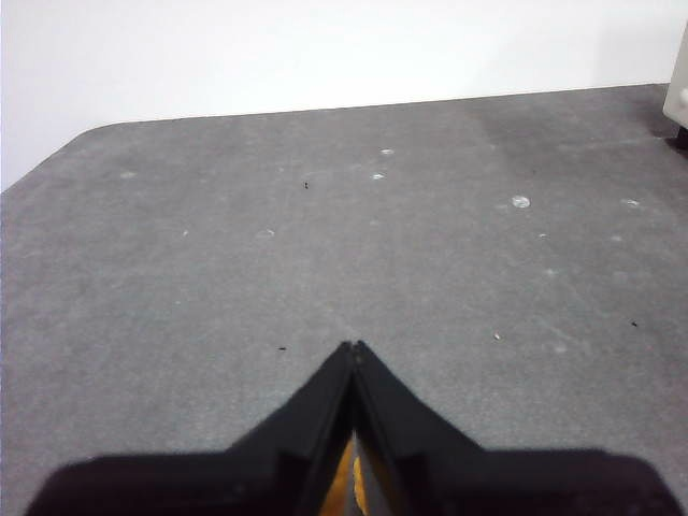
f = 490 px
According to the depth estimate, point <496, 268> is 36.6 cm from the camera.
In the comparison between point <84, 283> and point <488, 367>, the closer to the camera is point <488, 367>.
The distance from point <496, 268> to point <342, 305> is 12.0 cm.
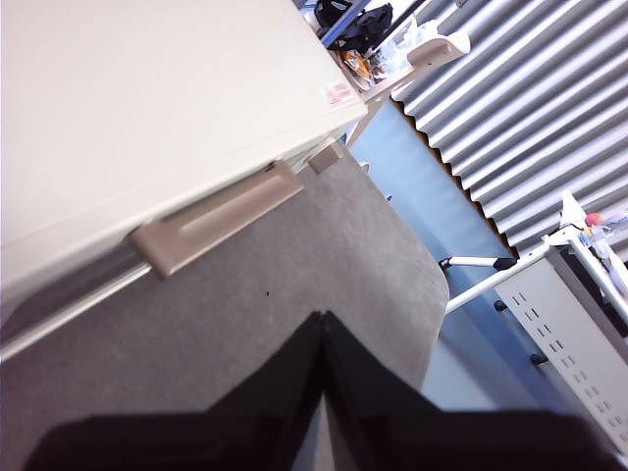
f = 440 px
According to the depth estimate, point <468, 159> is 315.0 cm from the camera.
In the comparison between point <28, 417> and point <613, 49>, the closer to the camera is point <28, 417>.
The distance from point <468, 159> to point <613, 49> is 102.2 cm.
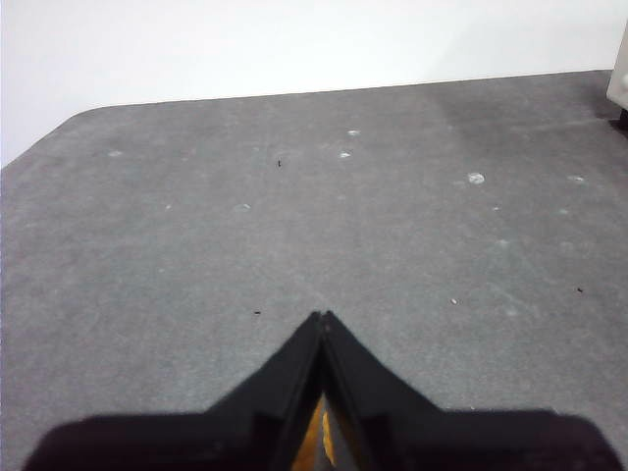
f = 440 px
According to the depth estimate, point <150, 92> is 73.2 cm from the camera.
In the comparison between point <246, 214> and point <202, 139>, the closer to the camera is point <246, 214>.
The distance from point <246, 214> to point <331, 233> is 9.0 cm.
